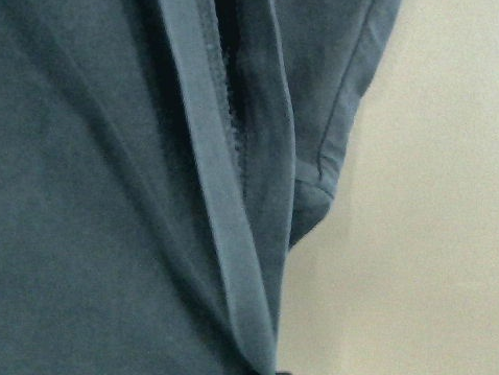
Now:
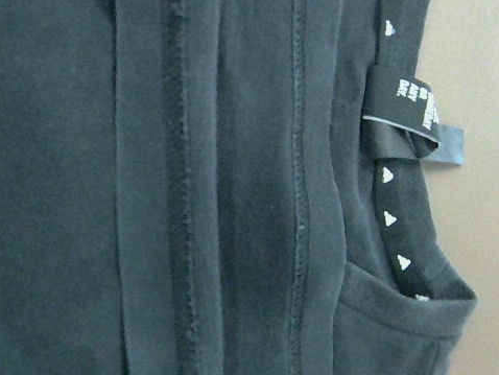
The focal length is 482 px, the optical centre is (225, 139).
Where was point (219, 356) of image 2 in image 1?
out of view
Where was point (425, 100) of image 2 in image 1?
out of view
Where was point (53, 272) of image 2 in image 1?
out of view
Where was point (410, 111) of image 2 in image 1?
out of view
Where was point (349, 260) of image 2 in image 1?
out of view
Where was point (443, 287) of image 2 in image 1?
out of view
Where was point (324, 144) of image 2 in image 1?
out of view
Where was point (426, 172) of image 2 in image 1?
out of view
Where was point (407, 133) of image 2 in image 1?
out of view
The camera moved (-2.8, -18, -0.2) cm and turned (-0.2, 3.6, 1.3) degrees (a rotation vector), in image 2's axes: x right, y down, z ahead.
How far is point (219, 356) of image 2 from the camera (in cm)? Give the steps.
Same point in image 1: out of view, so can't triangulate
Depth ≈ 15.9 cm
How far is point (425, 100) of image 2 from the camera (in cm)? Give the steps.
Same point in image 1: out of view, so can't triangulate
Depth ≈ 19.0 cm
